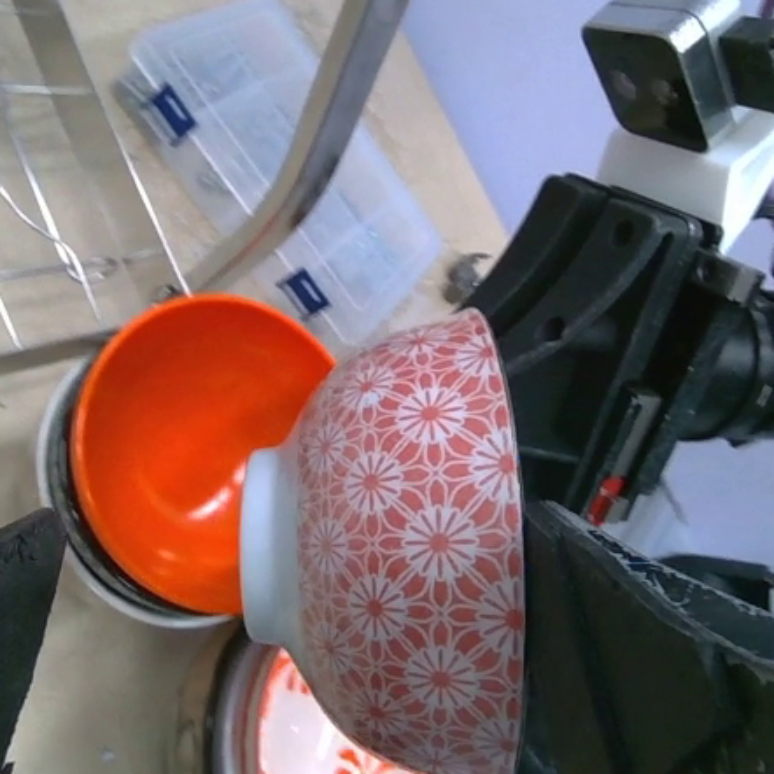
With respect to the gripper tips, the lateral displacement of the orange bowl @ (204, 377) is 4 cm to the left.
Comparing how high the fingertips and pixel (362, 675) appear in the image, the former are higher.
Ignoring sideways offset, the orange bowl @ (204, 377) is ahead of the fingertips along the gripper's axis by 12 cm.
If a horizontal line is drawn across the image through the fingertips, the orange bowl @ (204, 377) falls above it.
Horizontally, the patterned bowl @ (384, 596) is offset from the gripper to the right.
